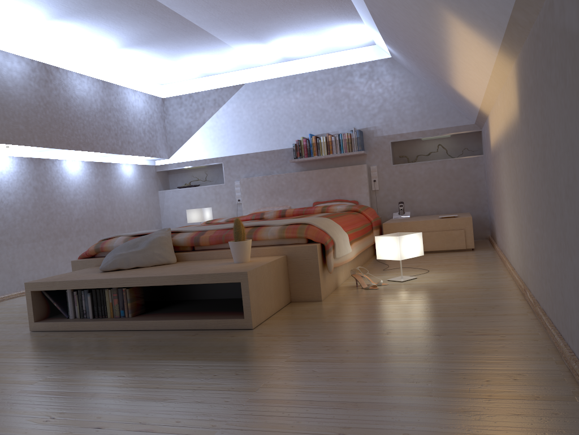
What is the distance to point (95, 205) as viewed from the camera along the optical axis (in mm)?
5737

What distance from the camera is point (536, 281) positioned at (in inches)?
95.7

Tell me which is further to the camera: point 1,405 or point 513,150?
point 513,150

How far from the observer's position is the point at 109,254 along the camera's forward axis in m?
3.44

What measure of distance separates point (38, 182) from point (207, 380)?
387cm

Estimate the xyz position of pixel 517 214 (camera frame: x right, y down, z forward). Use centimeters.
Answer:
(135, -2, 298)

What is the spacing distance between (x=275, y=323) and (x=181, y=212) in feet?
14.6

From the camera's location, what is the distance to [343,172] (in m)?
6.04

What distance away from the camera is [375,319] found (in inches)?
102

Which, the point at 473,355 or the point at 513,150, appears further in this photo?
the point at 513,150

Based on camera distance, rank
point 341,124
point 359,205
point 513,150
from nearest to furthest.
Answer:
point 513,150, point 359,205, point 341,124

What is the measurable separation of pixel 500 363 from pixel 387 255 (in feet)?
5.93

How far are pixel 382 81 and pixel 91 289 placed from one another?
166 inches

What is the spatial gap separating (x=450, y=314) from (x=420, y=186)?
350 cm

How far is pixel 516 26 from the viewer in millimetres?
2083

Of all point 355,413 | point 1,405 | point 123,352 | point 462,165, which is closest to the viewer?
point 355,413

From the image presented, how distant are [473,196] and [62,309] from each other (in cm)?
442

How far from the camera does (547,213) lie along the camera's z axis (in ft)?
6.51

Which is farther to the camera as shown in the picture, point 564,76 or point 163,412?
point 163,412

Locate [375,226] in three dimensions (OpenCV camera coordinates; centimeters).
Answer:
(86, 9, 499)

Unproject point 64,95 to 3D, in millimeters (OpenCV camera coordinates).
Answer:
(-2289, -1238, 5093)

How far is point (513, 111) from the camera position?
9.07ft

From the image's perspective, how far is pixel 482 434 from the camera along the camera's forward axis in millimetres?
1307
